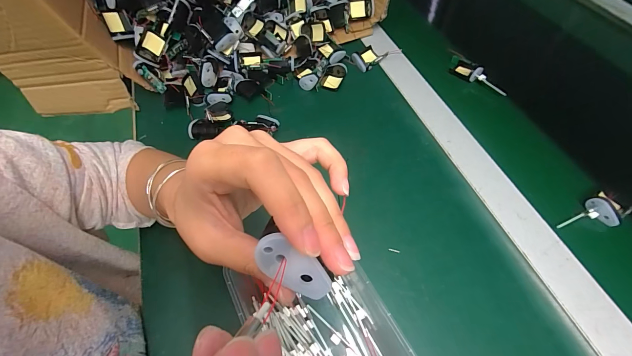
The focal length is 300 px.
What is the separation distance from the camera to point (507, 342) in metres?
0.28

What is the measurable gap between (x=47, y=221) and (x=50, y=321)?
0.240 feet

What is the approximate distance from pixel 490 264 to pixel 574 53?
22.17 inches

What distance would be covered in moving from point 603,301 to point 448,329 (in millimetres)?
154

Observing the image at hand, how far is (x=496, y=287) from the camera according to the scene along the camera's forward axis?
0.989 feet

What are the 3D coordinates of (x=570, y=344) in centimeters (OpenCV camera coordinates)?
(23.4, 15.3, 27.2)

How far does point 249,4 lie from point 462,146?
39.5cm

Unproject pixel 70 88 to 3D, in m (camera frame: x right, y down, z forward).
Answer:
(-0.361, -0.132, 0.435)

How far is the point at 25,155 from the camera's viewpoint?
22.3cm

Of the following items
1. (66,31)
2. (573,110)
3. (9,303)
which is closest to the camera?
(9,303)

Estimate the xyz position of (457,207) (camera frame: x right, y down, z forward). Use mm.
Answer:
(168, 35, 351)

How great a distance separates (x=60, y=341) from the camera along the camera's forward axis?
205mm

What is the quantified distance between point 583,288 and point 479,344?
0.12 meters

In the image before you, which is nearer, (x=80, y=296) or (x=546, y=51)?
(x=80, y=296)

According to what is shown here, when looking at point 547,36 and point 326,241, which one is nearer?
point 326,241

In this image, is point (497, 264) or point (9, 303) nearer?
point (9, 303)

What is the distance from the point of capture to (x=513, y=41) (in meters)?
0.70

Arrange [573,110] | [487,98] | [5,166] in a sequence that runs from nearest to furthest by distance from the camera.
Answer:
[5,166] < [487,98] < [573,110]

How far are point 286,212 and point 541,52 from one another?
800 mm

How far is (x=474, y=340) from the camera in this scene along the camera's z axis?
280 mm

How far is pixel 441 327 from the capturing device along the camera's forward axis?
28.7cm

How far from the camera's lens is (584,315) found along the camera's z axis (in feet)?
0.93

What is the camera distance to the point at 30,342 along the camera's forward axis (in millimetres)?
187
